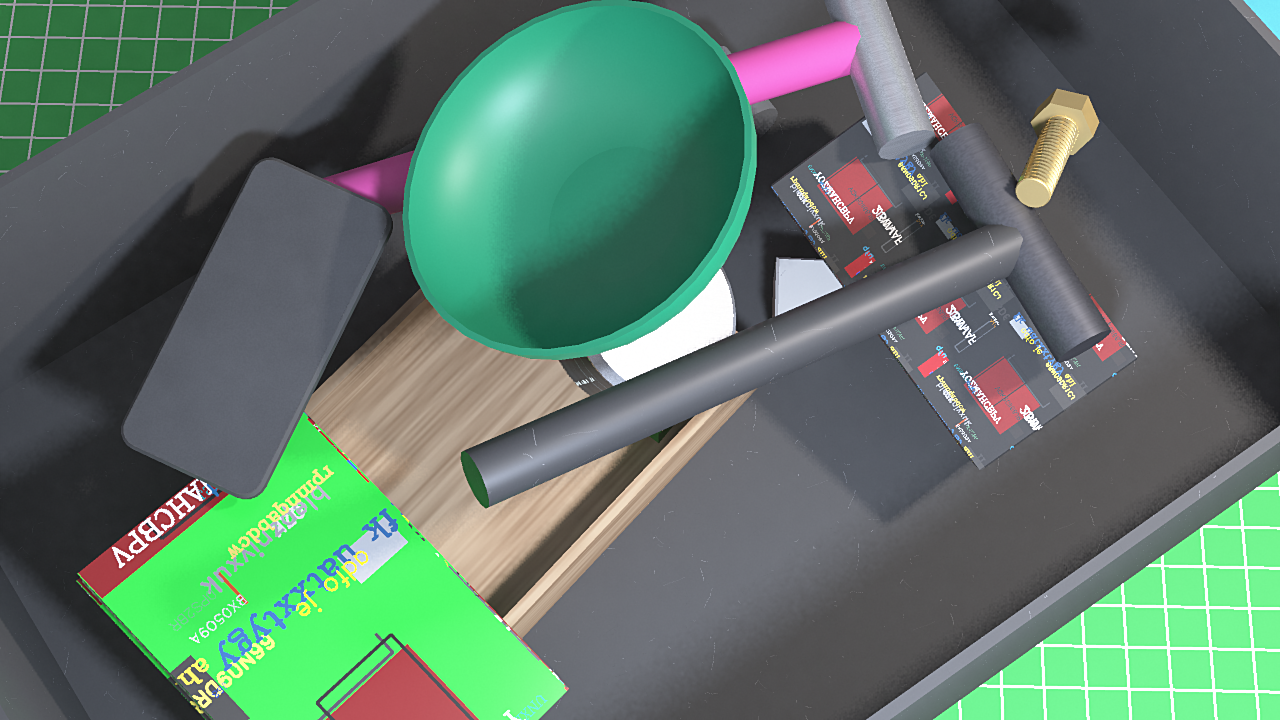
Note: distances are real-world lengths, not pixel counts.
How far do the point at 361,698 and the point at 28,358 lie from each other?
25.9 centimetres

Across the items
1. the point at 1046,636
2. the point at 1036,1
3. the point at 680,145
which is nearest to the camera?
the point at 680,145

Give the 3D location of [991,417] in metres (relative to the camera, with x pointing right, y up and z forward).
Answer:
(0.161, -0.026, 0.876)

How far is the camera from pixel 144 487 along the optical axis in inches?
37.17

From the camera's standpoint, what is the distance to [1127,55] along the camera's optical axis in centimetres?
94.2

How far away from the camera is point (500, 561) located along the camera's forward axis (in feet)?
3.037

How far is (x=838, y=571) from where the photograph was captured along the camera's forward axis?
92.5 cm

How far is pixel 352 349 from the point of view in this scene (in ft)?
3.173

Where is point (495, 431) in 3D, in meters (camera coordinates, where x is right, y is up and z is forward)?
(-0.071, -0.035, 0.948)

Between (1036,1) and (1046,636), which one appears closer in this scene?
(1046,636)

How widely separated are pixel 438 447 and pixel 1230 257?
1.343 ft

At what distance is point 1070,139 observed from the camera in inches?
33.71

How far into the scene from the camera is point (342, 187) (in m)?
0.867

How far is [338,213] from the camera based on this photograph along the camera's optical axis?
0.863m

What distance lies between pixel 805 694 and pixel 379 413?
250 millimetres

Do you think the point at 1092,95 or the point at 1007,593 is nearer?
the point at 1007,593

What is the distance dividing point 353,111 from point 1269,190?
440 mm
